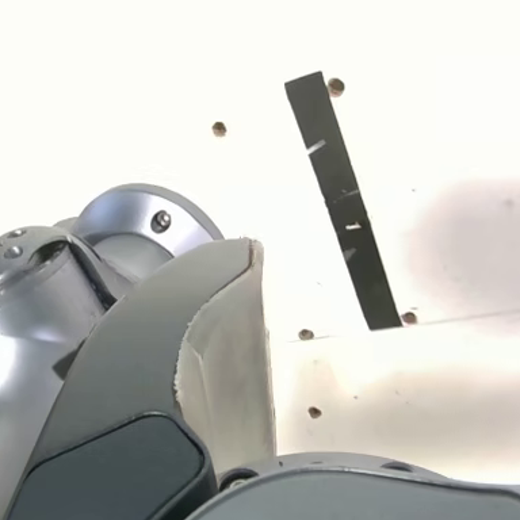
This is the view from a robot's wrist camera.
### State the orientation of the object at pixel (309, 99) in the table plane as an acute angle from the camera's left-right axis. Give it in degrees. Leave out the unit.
68

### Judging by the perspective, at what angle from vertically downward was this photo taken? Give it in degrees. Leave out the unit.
34

